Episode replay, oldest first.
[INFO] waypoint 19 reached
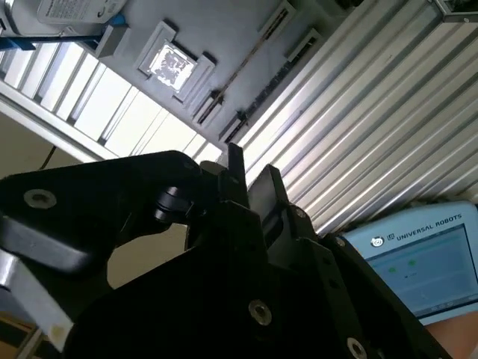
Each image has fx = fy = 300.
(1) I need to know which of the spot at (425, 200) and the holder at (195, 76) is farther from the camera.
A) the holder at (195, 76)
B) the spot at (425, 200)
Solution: B
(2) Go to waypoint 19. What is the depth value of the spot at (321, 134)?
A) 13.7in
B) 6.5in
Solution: A
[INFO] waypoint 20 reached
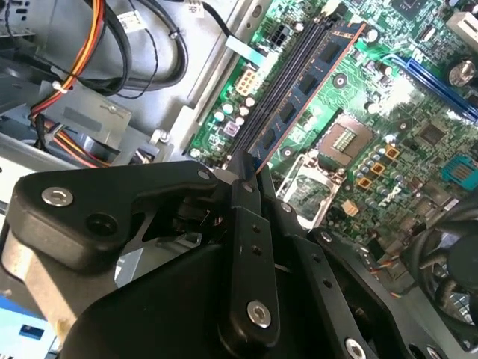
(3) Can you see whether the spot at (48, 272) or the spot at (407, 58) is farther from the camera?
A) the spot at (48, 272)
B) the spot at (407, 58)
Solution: B
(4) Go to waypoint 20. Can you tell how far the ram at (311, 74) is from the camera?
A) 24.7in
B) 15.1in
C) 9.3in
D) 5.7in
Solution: D
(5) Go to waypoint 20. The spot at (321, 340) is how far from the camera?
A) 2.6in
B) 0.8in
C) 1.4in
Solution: A
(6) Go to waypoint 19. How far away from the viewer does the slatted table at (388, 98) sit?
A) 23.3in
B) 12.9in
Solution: B
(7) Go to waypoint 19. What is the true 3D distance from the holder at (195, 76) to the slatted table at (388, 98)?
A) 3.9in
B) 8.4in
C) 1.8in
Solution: B
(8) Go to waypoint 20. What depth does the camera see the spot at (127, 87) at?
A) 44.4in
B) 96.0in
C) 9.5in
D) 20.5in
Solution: C
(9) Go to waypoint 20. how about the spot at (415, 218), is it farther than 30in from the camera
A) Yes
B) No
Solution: B
